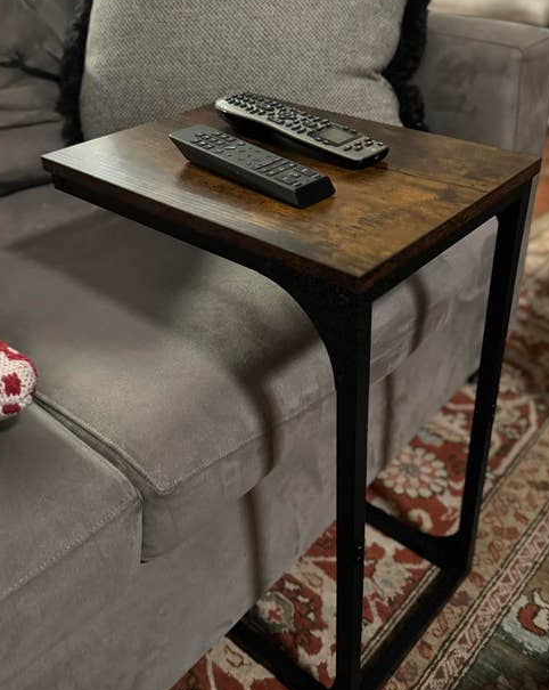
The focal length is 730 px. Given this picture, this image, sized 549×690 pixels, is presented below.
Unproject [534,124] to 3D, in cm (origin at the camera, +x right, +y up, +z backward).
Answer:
(40, 34, -109)

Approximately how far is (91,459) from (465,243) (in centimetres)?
60

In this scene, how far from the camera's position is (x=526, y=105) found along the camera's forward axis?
1053 mm

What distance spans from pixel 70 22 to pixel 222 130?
48 centimetres

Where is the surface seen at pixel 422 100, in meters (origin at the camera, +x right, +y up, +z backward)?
(0.22, 0.36, -1.07)

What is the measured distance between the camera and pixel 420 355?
105 cm

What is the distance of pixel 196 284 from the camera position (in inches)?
33.5

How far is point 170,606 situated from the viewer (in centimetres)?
79

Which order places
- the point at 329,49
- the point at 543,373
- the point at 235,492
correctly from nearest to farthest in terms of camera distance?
1. the point at 235,492
2. the point at 329,49
3. the point at 543,373

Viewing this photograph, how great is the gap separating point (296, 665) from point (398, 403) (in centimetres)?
36

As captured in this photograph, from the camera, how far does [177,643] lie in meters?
0.82

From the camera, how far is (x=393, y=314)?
33.7 inches

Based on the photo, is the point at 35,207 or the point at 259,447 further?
the point at 35,207

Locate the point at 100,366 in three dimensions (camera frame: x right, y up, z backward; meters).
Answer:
(-0.17, -0.02, -0.73)

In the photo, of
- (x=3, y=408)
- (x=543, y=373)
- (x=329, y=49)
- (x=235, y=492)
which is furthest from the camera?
(x=543, y=373)

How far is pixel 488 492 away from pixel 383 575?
24 cm

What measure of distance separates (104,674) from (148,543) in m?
0.17

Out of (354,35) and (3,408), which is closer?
(3,408)

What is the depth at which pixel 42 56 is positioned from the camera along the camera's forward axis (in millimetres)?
1128

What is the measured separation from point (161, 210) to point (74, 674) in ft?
1.45

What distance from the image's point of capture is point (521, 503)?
1.12 m

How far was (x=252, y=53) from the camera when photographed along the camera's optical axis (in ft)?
3.16

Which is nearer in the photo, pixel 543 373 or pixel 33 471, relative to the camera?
pixel 33 471
